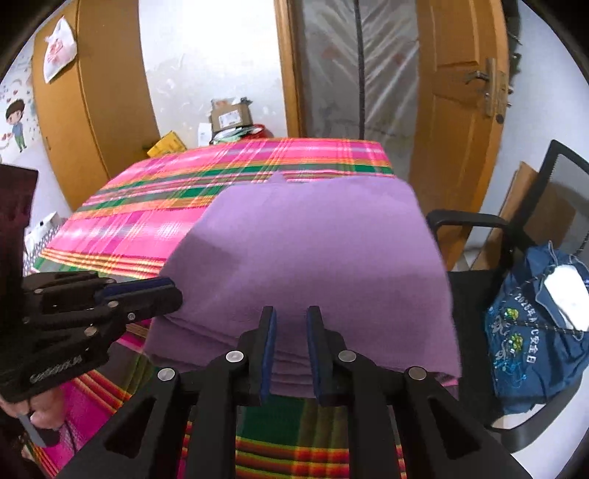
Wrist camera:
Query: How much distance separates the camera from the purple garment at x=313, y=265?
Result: approx. 14.9 centimeters
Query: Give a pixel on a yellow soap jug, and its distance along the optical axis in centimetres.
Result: I can't see the yellow soap jug here.
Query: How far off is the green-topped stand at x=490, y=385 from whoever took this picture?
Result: I can't find the green-topped stand in this picture.
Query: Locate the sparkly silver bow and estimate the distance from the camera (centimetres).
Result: This image doesn't seem to have a sparkly silver bow in it.
